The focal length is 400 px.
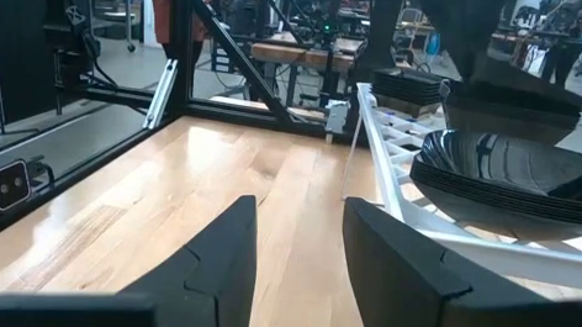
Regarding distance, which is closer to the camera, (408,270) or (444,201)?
(408,270)

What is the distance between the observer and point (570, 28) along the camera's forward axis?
4.020 metres

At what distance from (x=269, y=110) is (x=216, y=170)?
0.277 m

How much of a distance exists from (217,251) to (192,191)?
448 millimetres

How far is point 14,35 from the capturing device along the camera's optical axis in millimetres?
2345

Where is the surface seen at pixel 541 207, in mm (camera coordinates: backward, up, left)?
(-182, -19, -109)

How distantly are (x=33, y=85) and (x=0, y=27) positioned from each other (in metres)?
0.445

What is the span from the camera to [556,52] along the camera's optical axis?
4.094 metres

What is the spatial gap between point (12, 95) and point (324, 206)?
8.828 ft

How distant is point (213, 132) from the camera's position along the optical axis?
2.379ft

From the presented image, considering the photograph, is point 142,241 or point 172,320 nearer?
point 172,320

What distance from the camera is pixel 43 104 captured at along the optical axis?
271.8cm

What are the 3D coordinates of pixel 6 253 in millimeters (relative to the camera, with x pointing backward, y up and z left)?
(-348, -83, 262)

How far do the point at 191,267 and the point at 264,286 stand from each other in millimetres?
309

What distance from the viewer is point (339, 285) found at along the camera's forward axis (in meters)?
0.378

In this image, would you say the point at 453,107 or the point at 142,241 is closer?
the point at 453,107

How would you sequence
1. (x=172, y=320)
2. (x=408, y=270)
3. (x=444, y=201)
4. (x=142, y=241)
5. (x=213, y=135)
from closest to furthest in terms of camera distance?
1. (x=172, y=320)
2. (x=408, y=270)
3. (x=444, y=201)
4. (x=142, y=241)
5. (x=213, y=135)

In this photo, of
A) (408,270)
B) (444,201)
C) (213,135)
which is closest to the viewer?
(408,270)

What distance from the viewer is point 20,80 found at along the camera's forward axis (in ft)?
8.100

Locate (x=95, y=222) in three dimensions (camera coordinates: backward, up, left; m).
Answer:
(-0.412, -0.063, 0.209)

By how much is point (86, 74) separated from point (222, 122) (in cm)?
35.9

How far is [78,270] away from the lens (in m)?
0.341

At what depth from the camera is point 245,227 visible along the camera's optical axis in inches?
3.32
